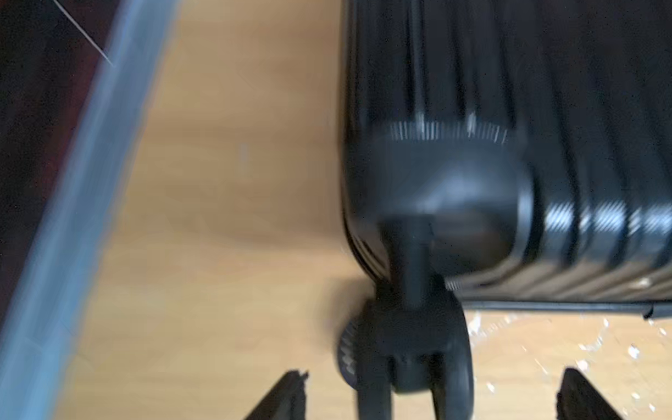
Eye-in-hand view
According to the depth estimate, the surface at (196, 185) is 37.4 cm from the camera.
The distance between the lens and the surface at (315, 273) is 34.0 cm.
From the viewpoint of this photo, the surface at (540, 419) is 28.8 cm away.
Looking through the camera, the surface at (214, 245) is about 35.6 cm away.
